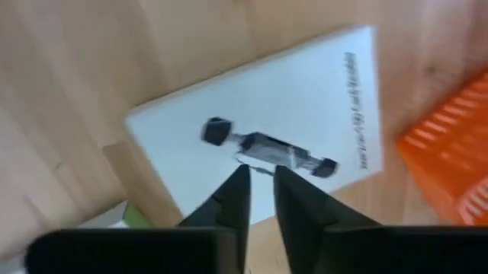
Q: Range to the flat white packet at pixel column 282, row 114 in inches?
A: about 5.0 inches
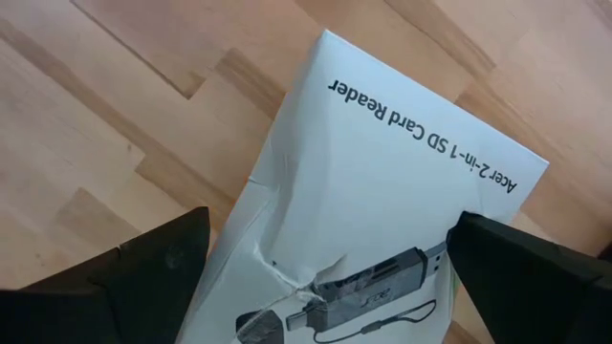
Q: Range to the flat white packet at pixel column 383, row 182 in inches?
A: about 3.6 inches
